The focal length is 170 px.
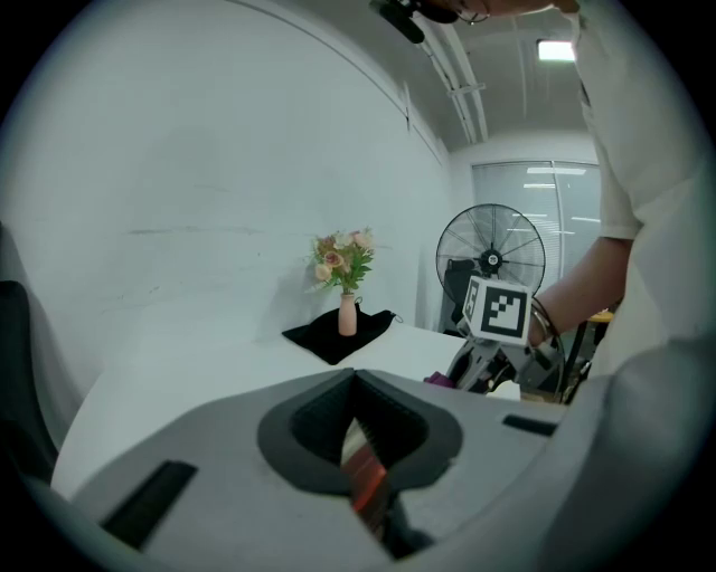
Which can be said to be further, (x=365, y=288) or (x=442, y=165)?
(x=442, y=165)

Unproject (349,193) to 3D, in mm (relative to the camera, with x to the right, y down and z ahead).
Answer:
(-33, -374, 629)

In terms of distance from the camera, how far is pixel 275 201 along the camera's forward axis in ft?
1.407

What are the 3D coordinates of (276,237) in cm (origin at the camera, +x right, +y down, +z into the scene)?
(-23.4, -14.3, 45.2)

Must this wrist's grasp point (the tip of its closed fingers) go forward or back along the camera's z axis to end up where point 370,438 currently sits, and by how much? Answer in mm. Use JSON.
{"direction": "back", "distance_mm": 26}

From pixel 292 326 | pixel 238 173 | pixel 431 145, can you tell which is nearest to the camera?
pixel 238 173

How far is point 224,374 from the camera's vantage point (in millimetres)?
275

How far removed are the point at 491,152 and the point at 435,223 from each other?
151.8 centimetres

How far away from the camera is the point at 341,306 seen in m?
0.509

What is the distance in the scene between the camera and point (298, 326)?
0.543 meters

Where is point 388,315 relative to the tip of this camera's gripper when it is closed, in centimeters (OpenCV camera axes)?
(10.3, 5.1, 48.4)

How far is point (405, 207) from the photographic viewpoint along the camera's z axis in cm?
96.9

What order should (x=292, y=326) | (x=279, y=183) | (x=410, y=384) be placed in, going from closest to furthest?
(x=410, y=384)
(x=279, y=183)
(x=292, y=326)

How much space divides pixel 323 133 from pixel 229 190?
41.3 cm

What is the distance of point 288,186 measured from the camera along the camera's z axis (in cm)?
44.7

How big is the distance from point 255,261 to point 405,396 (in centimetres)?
47.4

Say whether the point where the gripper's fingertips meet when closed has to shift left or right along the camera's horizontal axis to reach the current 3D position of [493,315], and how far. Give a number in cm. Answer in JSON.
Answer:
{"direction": "right", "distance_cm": 14.2}

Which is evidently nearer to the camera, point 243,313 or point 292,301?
point 243,313

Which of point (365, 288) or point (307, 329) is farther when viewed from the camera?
point (365, 288)

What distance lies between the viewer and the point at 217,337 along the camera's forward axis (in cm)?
35.8

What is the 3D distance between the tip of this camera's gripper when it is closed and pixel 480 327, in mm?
137

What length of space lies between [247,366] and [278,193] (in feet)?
1.525

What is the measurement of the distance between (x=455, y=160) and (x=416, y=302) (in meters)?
2.049

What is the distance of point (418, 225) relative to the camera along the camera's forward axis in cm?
113.5

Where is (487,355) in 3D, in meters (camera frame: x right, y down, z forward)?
(0.155, 0.083, 0.165)

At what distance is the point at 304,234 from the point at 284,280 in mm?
163

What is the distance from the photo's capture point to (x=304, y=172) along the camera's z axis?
1.564 feet
